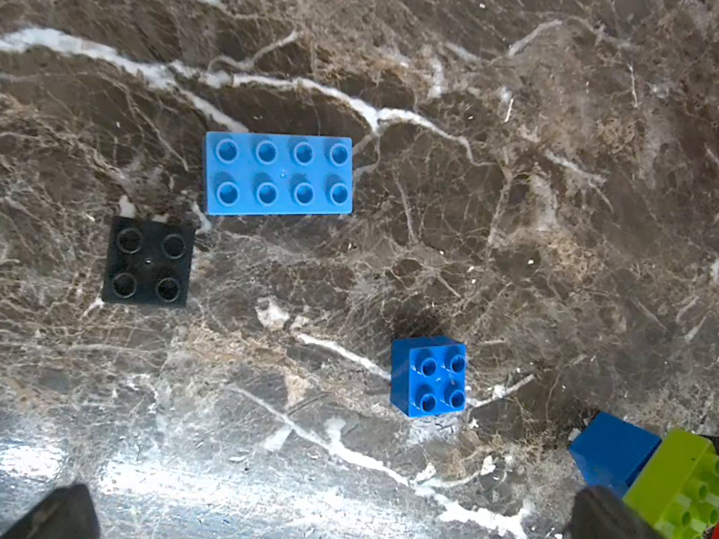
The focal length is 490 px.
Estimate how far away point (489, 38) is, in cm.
26.2
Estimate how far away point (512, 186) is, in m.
0.271
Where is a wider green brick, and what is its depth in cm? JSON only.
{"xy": [680, 489], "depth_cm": 23.5}
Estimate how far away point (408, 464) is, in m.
0.257
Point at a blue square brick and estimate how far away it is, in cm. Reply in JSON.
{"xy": [612, 450], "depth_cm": 27.5}
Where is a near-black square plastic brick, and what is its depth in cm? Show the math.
Position in the image: (152, 248)
Edges: (107, 258), (189, 269)
Size in pixels = √((189 − 107)² + (269 − 258)²) = 83 px
Actual size ≈ 3.1 cm
Depth = focal length × actual size / size in pixels = 490 × 3.1 / 83 = 18.3 cm
